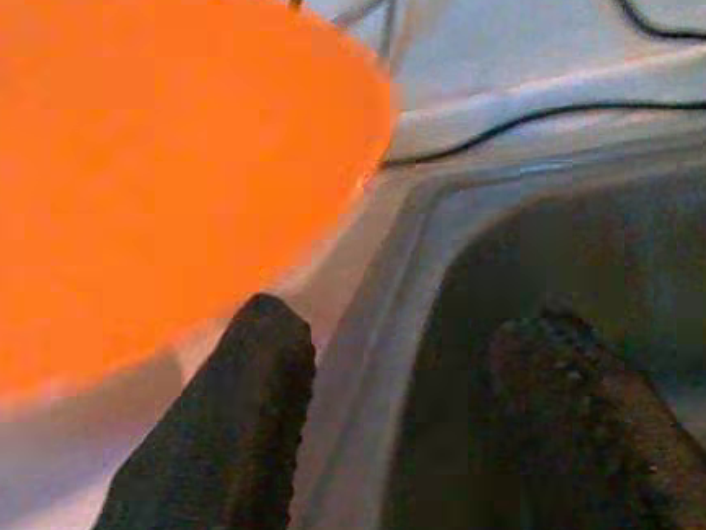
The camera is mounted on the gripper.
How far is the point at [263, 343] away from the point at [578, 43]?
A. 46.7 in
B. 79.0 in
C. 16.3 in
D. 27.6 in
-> C. 16.3 in
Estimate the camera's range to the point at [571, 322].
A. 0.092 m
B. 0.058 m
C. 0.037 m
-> A. 0.092 m
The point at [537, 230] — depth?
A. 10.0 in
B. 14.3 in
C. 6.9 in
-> B. 14.3 in
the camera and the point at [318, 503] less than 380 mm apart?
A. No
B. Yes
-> B. Yes
